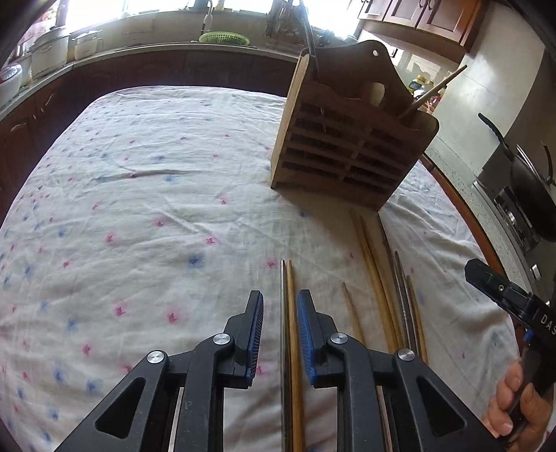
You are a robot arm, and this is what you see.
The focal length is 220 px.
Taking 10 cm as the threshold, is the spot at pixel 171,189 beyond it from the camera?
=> Yes.
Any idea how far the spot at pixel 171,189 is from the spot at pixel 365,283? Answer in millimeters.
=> Around 214 mm.
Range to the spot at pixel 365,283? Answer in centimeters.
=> 20.2 cm or so.
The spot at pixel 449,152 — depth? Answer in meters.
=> It's roughly 0.603 m from the lens.
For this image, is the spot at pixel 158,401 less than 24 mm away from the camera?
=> No.
